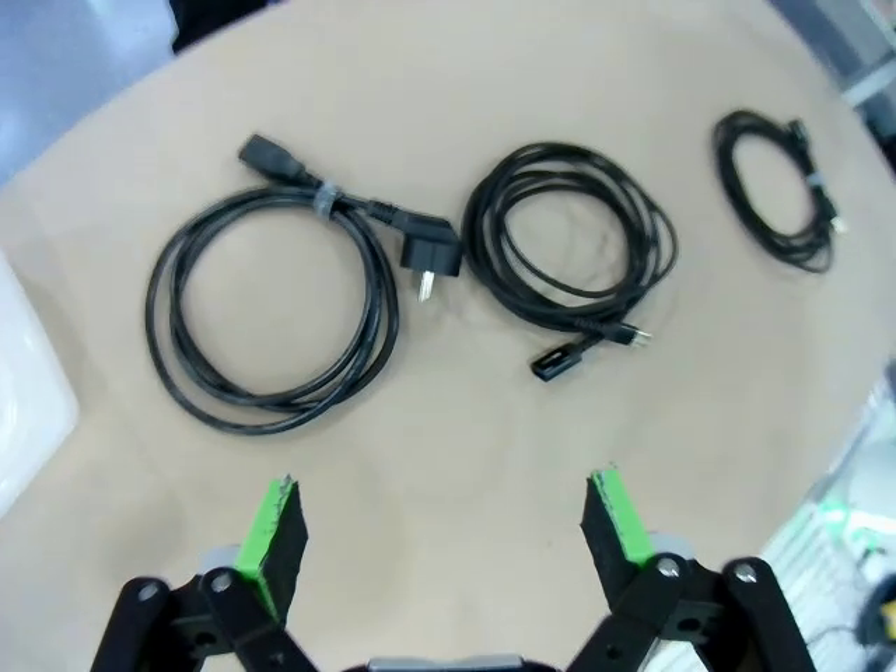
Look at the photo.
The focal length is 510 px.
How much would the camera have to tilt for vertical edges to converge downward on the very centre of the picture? roughly 13°
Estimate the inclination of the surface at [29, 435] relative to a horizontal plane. roughly 14°
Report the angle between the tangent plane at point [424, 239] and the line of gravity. roughly 79°
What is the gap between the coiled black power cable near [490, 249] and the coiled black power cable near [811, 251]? roughly 68 millimetres
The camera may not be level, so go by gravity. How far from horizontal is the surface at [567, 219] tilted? roughly 0°
